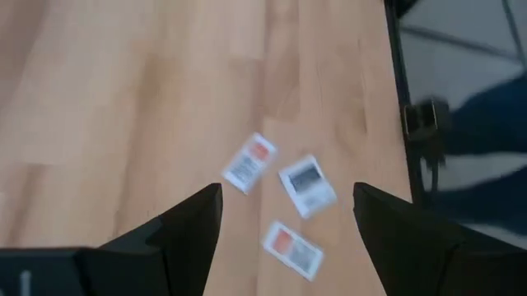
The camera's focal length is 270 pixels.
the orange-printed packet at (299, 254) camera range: 0.279 metres
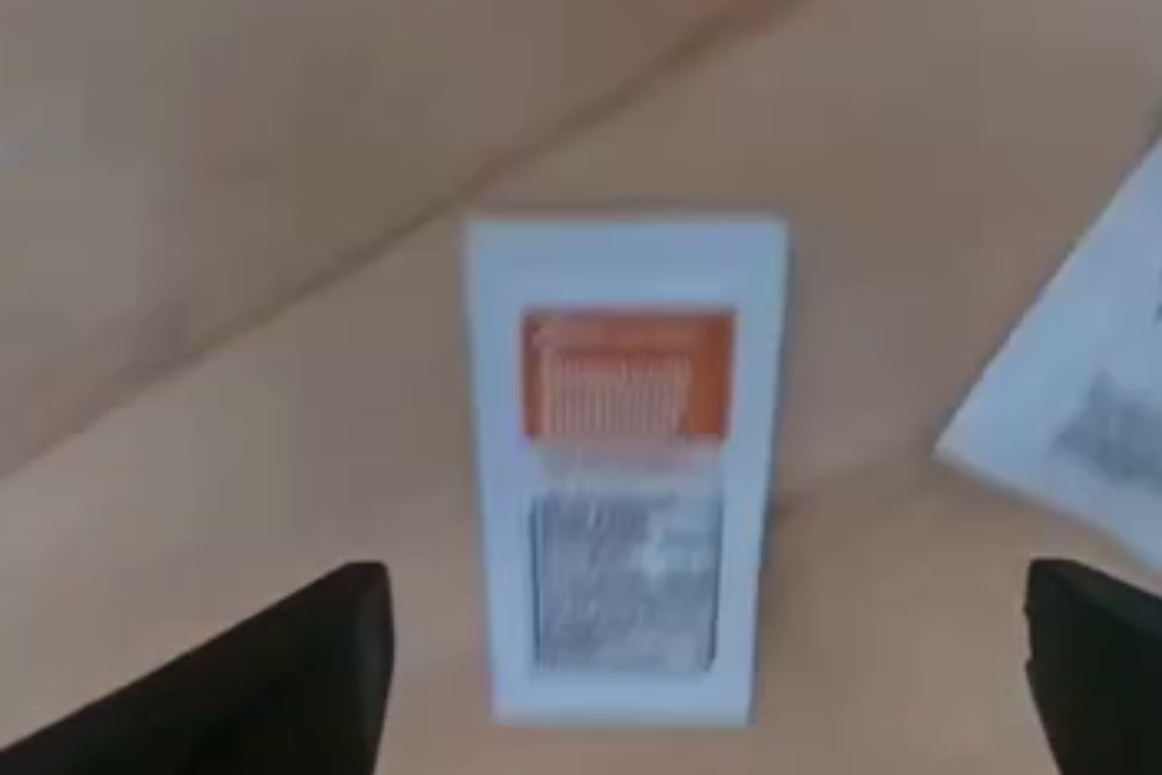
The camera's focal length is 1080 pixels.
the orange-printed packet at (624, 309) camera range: 0.109 metres
